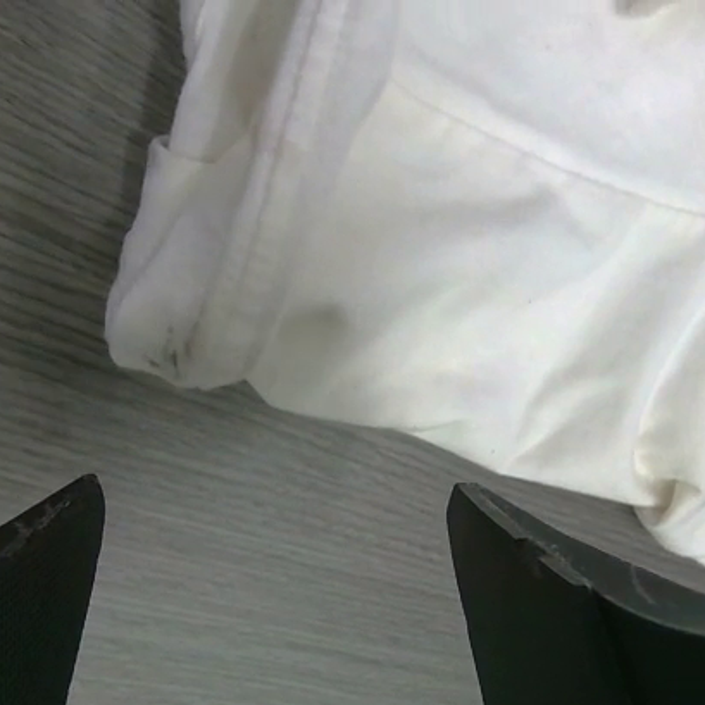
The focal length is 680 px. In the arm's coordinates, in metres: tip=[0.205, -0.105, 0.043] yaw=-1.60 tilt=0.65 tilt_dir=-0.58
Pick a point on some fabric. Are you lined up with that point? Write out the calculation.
Fabric: at (530, 237)
Where the gripper would land if lowered vertically: (232, 445)
Offset right in the picture ≈ 0.088 m
Offset up in the picture ≈ 0.053 m
Picture right, in the arm's axes = (cos(yaw), sin(yaw)) = (cos(-1.60), sin(-1.60)) = (-0.029, -1.000)
Picture up, in the arm's axes = (-sin(yaw), cos(yaw)) = (1.000, -0.029)
Move = offset right × picture right + offset up × picture up = 0.088 × (-0.029, -1.000) + 0.053 × (1.000, -0.029) = (0.050, -0.090) m
Target = tip + move = (0.205, -0.105) + (0.050, -0.090) = (0.255, -0.195) m
Length of the move = √(0.050² + (-0.090)²) = 0.103 m
Lined up (within 0.02 m)? 0.103 ≥ 0.02, so no
